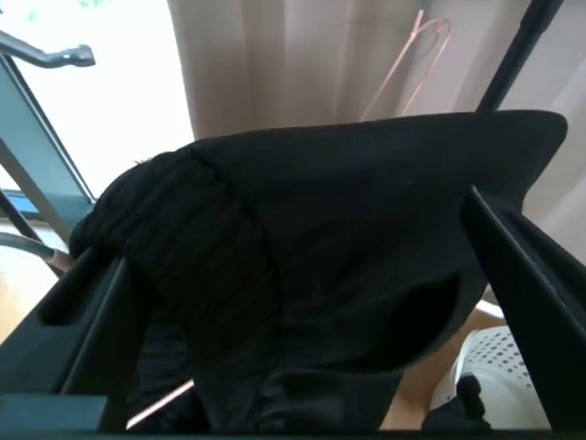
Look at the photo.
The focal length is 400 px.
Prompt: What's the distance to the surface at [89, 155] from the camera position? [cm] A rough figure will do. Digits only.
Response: 126

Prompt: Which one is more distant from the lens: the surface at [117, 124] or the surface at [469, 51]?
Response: surface at [117, 124]

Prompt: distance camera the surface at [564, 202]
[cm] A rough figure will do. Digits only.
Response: 84

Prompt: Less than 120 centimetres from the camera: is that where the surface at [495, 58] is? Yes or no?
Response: yes

